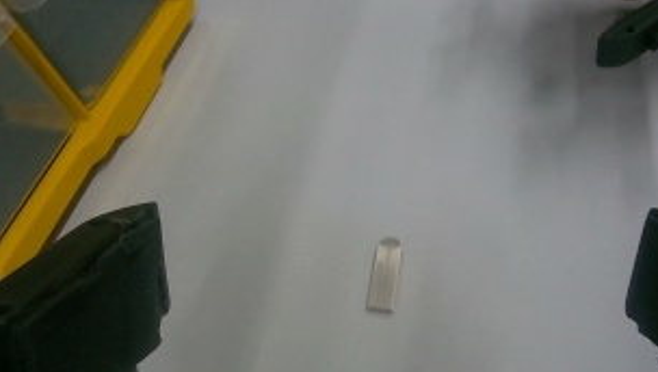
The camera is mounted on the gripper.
Any idea how far the surface at (117, 171) is from the surface at (479, 282)? Measure in millimeters.
221 millimetres

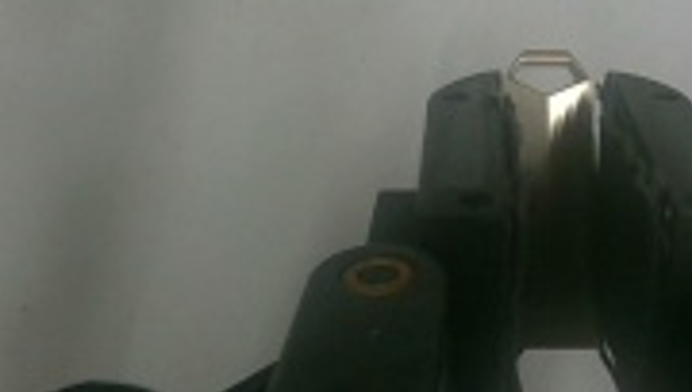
Any idea how far the surface at (528, 174) is from the surface at (171, 140)? Measure in millimeters.
75 millimetres

